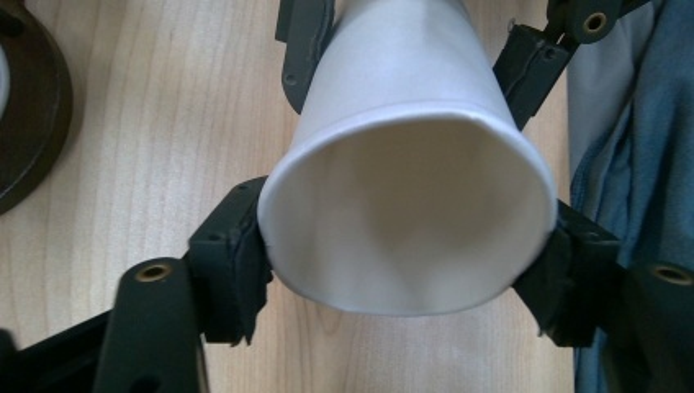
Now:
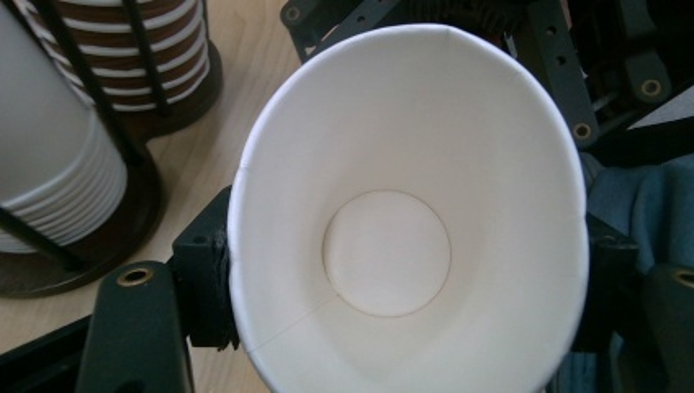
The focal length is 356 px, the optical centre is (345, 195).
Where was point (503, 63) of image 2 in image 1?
moved
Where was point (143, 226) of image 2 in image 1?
[55, 128]
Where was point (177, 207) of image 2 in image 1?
[100, 93]
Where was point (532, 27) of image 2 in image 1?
moved
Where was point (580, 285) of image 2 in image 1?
moved
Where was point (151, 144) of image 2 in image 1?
[32, 1]
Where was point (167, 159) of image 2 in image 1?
[66, 22]
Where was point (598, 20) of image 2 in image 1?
moved
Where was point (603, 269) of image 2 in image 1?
on the gripper
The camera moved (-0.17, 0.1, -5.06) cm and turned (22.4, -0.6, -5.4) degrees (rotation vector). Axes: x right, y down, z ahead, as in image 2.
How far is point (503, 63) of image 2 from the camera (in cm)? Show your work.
Same point in image 1: it moved, so can't triangulate
Depth by eye ≈ 7.0 cm
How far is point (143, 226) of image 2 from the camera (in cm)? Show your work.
Same point in image 1: (55, 128)
Lens distortion: small
With the camera's turn undone = (55, 128) rotated by (-22.4, 0.6, 5.4) degrees = (65, 242)
Shift in x = 65 − 143 = -78 px
Pixels from centre = 65 − 345 = -280 px
Depth = (focal length × move right − pixels from centre × move ahead) ÷ shift = (356 × (-0.17) − (-280) × (-5.06)) ÷ (-78) = (-60.52 − 1416.8) ÷ (-78) = -1477.32 ÷ (-78) = 18.9 cm
